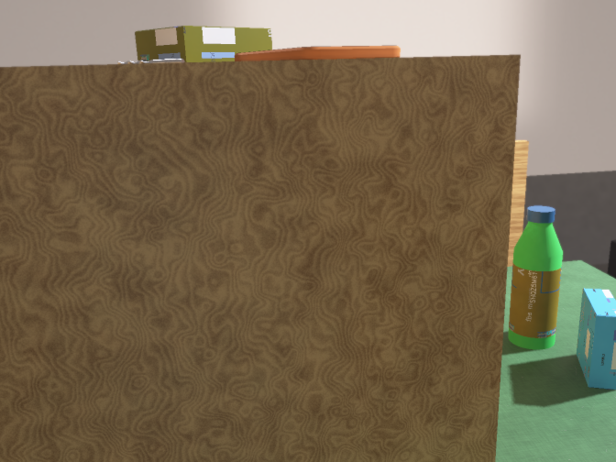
the bottle near 535,282 depth from viewpoint ... 0.66 meters
the box near 600,338 depth from viewpoint ... 0.58 meters
the phone near 321,53 depth from viewpoint ... 0.34 meters
pixel 4,186 depth from viewpoint ... 0.28 meters
pixel 258,49 depth from viewpoint ... 0.50 meters
pixel 148,332 depth from viewpoint ... 0.31 meters
depth of pixel 263,401 ... 0.34 meters
